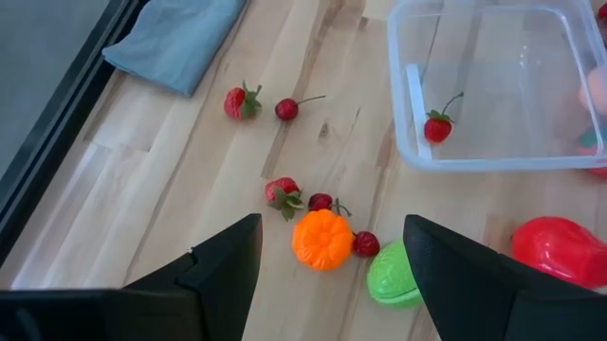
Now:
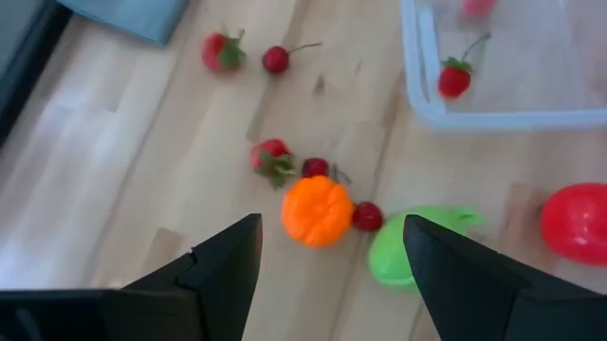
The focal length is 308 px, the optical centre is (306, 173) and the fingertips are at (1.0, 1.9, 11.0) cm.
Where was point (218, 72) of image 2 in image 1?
[238, 120]
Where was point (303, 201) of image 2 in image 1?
[311, 231]
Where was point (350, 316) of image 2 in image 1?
[352, 333]
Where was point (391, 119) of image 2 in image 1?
[385, 159]
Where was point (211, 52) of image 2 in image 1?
[233, 104]
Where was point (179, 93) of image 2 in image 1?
[204, 136]
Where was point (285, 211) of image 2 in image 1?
[295, 239]
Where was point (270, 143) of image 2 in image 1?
[283, 181]
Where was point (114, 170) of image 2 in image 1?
[145, 202]
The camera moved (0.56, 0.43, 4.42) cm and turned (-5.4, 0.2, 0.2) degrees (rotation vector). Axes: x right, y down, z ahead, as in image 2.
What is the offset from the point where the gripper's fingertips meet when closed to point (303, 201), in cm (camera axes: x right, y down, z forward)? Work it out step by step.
In image 1: (311, 231)
Lens distortion: small
Corrected for the turn = (311, 231) rotated by (5.4, -0.2, -0.2) degrees = (310, 201)
Shift in x = 310 - 303 = 7 px, too small to triangulate
Depth ~ 21.8 cm
Right of the camera = (x - centre x) * depth / focal length = (303 - 306) * 21.8 / 308 = -0.2 cm
Down from the camera = (y - centre y) * depth / focal length = (201 - 173) * 21.8 / 308 = 2.0 cm
Offset = (right, down, depth) - fingertips = (-0.2, 2.0, 21.8) - (1.0, 1.9, 11.0) = (-1.2, 0.1, 10.8) cm
Between the fingers? no
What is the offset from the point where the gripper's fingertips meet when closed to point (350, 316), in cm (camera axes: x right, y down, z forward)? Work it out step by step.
In image 1: (352, 333)
Lens distortion: small
Corrected for the turn = (352, 333) rotated by (5.4, -0.2, -0.2) degrees = (349, 298)
Shift in y = 298 - 316 = -18 px
Pixels from centre = 298 - 173 = 125 px
Depth = (focal length * move down - pixels from centre * move ahead) / shift = (308 * 0.43 - 125 * 4.42) / (-18) = (132.44 - 552.5) / (-18) = -420.06 / (-18) = 23.3 cm
Right of the camera = (x - centre x) * depth / focal length = (350 - 306) * 23.3 / 308 = 3.3 cm
Down from the camera = (y - centre y) * depth / focal length = (316 - 173) * 23.3 / 308 = 10.8 cm
Offset = (right, down, depth) - fingertips = (3.3, 10.8, 23.3) - (1.0, 1.9, 11.0) = (2.3, 8.9, 12.3) cm
Between the fingers? no
